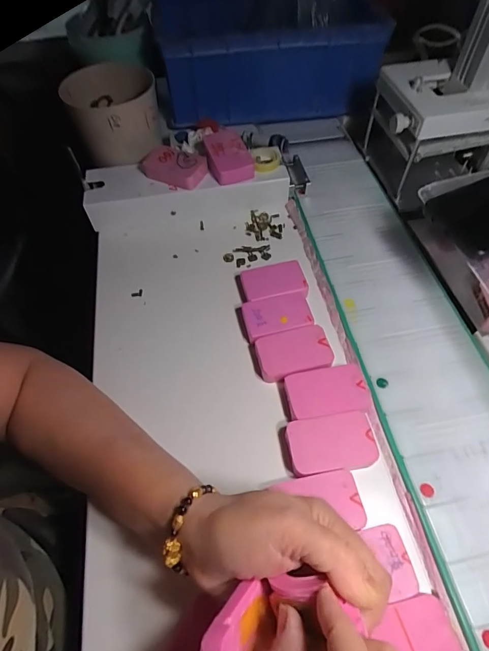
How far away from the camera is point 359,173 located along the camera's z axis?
54.2 centimetres

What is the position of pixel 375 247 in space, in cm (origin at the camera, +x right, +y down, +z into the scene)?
(15.8, -9.4, 45.7)

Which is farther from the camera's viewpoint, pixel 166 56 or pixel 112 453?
pixel 166 56

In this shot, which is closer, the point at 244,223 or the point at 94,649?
the point at 94,649

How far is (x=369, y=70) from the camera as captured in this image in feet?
1.976

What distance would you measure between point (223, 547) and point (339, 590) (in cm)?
6.3

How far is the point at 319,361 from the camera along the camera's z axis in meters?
0.363

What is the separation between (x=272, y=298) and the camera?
0.407 m

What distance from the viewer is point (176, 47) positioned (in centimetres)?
53.6

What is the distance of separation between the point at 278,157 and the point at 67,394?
0.381m

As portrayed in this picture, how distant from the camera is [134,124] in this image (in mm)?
479

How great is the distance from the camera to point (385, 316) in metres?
0.399

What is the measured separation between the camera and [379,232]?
18.61 inches

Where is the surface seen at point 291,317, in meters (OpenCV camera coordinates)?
(0.048, -0.008, 0.391)

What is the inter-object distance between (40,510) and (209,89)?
23.93 inches

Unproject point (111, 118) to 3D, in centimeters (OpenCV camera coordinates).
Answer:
(-16.0, -25.0, 45.7)

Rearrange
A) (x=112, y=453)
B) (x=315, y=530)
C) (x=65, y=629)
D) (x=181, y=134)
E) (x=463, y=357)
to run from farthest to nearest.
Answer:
(x=181, y=134) → (x=463, y=357) → (x=65, y=629) → (x=112, y=453) → (x=315, y=530)

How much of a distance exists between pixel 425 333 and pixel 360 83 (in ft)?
1.537

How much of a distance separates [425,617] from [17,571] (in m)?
0.268

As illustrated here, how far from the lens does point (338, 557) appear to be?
0.195 metres

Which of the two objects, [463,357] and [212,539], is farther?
[463,357]

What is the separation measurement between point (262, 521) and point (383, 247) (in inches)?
14.01

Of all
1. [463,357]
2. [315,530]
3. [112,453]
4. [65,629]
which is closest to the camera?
[315,530]
